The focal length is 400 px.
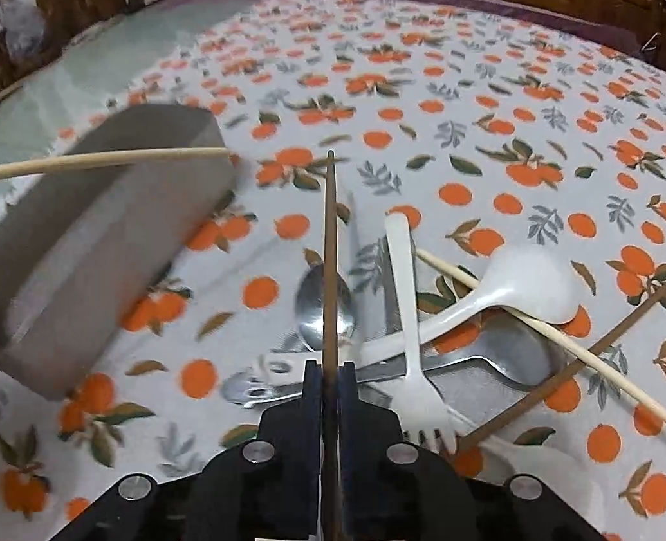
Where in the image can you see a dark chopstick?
[329,255]

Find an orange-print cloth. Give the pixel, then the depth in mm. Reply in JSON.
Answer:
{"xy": [460, 100], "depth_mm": 314}

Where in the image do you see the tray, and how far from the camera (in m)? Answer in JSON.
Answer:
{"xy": [87, 255], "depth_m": 0.174}

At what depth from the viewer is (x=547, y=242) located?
212 mm

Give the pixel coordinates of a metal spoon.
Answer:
(315, 303)

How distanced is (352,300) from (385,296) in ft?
0.057

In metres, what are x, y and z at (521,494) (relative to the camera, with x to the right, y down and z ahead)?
(0.038, 0.044, 0.063)

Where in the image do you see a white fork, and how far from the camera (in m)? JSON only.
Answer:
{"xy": [411, 331], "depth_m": 0.174}

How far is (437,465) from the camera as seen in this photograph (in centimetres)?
7.5

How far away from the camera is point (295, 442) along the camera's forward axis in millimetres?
84

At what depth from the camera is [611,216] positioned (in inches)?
8.60

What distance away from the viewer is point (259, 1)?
610 mm

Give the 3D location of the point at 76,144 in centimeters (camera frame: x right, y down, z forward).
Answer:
(-19.8, -9.9, 24.9)

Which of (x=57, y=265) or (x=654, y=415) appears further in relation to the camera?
(x=57, y=265)

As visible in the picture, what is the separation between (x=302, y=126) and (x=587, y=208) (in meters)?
0.225

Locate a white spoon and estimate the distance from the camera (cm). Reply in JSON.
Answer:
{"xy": [517, 281], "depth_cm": 17.3}

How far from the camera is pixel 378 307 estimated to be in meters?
0.199

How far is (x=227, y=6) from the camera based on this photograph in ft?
2.047

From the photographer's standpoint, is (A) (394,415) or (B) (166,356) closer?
(A) (394,415)

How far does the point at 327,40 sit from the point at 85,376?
0.441 metres

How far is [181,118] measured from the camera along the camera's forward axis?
0.262 m

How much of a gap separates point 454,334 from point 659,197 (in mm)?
218

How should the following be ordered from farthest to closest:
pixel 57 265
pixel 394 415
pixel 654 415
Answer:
1. pixel 57 265
2. pixel 654 415
3. pixel 394 415
